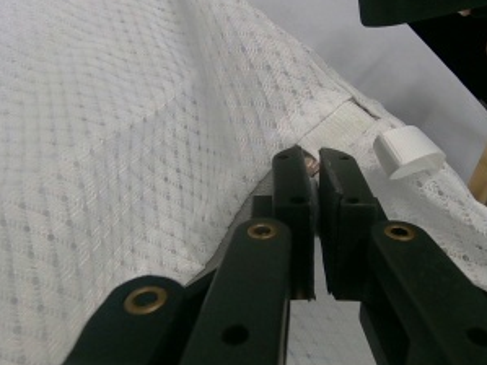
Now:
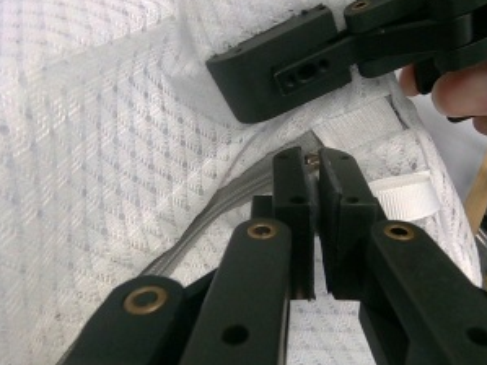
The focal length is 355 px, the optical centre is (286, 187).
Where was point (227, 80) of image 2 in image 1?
moved
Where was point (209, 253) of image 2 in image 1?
hidden
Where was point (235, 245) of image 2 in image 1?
on the gripper
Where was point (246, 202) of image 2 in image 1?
hidden
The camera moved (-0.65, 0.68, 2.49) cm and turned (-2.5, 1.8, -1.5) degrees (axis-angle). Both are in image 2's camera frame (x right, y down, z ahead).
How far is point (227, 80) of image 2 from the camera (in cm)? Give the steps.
Same point in image 1: it moved, so can't triangulate
Estimated depth ≈ 10.8 cm
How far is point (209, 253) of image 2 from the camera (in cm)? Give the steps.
Same point in image 1: hidden, so can't triangulate
Estimated depth ≈ 12.8 cm
